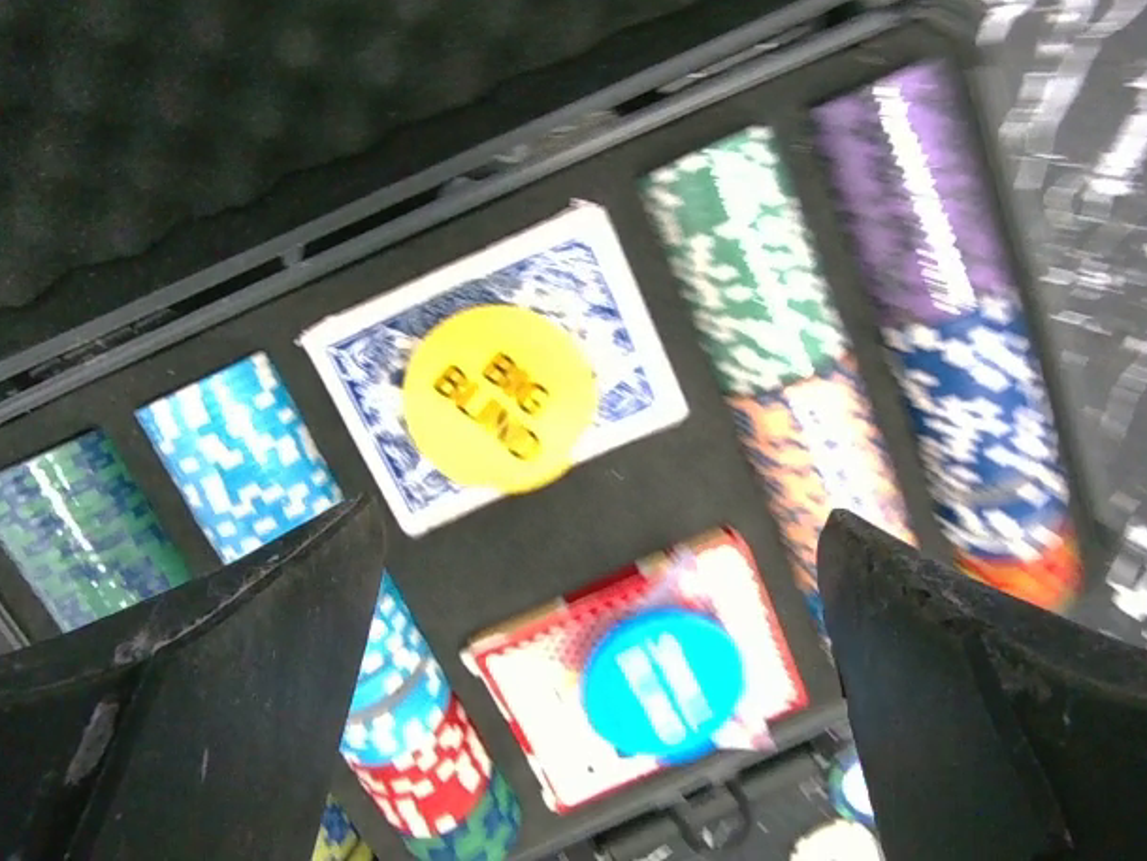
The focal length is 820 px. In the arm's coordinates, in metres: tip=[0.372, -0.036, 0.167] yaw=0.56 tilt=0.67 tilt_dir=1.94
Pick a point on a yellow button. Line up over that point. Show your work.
Yellow button: pixel (498, 407)
Going straight down, the gripper lands at: (559, 422)
Gap right in the image ≈ -0.016 m
Gap up in the image ≈ 0.004 m
Image right, in the arm's axes = (cos(yaw), sin(yaw)) = (cos(0.56), sin(0.56)) = (0.847, 0.531)
Image up, in the arm's axes = (-sin(yaw), cos(yaw)) = (-0.531, 0.847)
Move = gap right × image right + gap up × image up = -0.016 × (0.847, 0.531) + 0.004 × (-0.531, 0.847) = (-0.016, -0.005) m
New position = tip + move = (0.372, -0.036) + (-0.016, -0.005) = (0.356, -0.041) m
Length of the move = √((-0.016)² + (-0.005)²) = 0.017 m
Lined up to begin with (within 0.02 m)? 0.017 < 0.02, so yes
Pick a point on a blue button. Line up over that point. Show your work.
Blue button: pixel (654, 669)
Going straight down, the gripper lands at: (559, 422)
Gap right in the image ≈ 0.027 m
Gap up in the image ≈ -0.075 m
Image right, in the arm's axes = (cos(yaw), sin(yaw)) = (cos(0.56), sin(0.56)) = (0.847, 0.531)
Image up, in the arm's axes = (-sin(yaw), cos(yaw)) = (-0.531, 0.847)
Move = gap right × image right + gap up × image up = 0.027 × (0.847, 0.531) + (-0.075) × (-0.531, 0.847) = (0.063, -0.049) m
New position = tip + move = (0.372, -0.036) + (0.063, -0.049) = (0.435, -0.085) m
Length of the move = √(0.063² + (-0.049)²) = 0.080 m
Lined up to begin with (within 0.02 m)? 0.080 ≥ 0.02, so no
